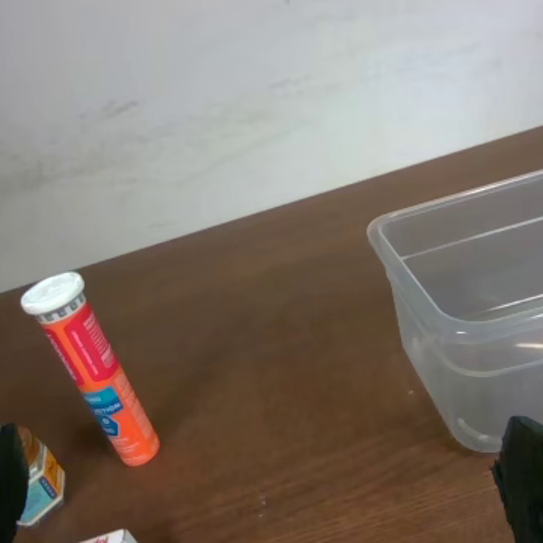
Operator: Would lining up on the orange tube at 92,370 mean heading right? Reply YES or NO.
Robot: NO.
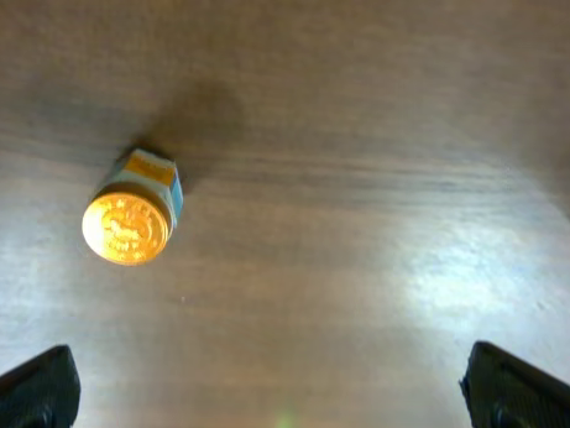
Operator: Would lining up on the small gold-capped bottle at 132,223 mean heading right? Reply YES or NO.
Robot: NO.
